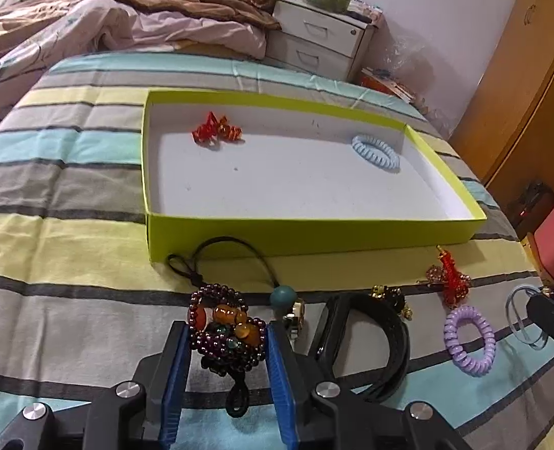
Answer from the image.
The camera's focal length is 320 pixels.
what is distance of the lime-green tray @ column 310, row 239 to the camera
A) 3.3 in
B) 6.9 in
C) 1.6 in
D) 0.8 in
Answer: B
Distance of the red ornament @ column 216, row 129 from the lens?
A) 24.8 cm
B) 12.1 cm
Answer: A
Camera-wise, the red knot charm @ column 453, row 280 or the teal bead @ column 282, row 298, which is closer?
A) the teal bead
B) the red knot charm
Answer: A
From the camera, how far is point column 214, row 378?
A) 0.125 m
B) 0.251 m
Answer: A
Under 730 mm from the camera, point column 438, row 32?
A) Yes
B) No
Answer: B
